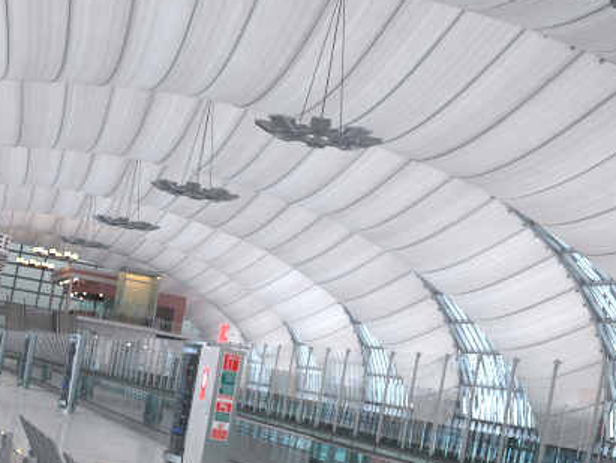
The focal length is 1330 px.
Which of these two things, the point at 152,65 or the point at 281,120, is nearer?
the point at 281,120

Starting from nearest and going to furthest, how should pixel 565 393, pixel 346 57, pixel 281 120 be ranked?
pixel 565 393, pixel 281 120, pixel 346 57

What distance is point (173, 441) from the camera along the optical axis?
18.5 meters

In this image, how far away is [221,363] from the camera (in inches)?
663

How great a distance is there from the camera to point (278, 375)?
79.3 feet

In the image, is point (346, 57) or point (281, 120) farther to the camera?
point (346, 57)

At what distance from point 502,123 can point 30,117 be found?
24.3 meters

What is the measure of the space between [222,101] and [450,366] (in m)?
36.4

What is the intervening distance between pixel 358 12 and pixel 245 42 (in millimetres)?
4084

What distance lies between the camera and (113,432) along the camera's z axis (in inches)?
1025

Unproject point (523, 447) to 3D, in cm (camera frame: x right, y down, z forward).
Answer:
(234, 235, 1457)

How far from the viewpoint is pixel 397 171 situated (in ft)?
214

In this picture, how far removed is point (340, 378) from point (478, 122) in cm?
2928

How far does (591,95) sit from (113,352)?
1839cm

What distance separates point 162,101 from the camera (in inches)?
2437

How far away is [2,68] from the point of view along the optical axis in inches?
1857

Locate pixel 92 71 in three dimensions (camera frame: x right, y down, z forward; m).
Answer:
(-7.76, -5.75, 48.01)

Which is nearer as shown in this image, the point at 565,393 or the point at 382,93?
the point at 565,393

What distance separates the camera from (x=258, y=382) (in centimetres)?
2524

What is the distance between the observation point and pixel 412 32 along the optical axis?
45.1 metres

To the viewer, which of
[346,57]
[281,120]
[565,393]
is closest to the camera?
[565,393]

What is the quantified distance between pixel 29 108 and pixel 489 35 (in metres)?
25.3

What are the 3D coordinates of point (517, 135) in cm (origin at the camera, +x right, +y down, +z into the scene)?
(745, -337, 4917)
